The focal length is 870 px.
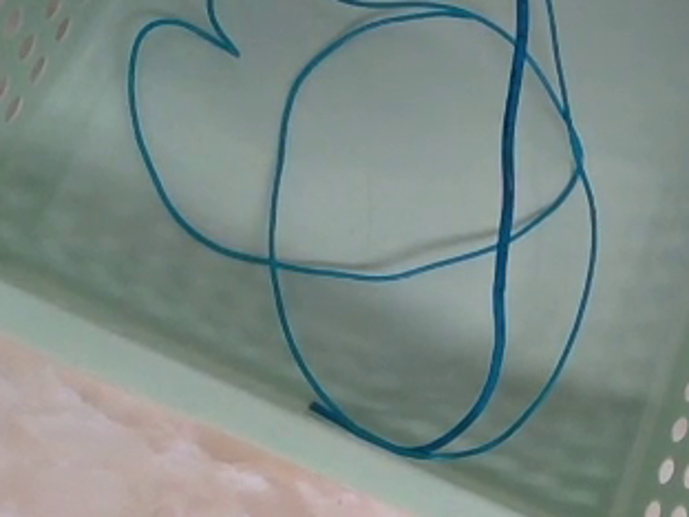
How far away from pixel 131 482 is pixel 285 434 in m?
0.093

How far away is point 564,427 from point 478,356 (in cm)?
4.0

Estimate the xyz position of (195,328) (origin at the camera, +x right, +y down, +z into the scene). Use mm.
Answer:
(-47, 22, 286)

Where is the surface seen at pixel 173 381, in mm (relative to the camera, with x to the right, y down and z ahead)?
(-38, 28, 203)

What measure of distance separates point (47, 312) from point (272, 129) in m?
0.122

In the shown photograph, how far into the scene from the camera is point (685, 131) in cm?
32.7

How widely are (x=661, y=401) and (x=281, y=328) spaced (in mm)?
137

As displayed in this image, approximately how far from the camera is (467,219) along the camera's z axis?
1.007 feet

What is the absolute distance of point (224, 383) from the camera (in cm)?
20.4

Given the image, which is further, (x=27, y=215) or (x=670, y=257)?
(x=670, y=257)

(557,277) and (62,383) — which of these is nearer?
(62,383)

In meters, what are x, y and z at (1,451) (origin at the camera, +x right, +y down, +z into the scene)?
(-0.102, 0.058, 0.273)

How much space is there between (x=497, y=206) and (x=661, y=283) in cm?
6.9

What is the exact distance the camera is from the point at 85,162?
29.0 centimetres

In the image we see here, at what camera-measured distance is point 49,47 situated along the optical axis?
0.273 meters

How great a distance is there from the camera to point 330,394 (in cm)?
28.9

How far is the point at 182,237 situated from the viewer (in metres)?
0.291

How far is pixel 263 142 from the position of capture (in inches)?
11.83

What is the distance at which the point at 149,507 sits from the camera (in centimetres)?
27.6

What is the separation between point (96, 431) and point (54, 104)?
0.105 m

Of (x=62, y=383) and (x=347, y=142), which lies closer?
(x=62, y=383)
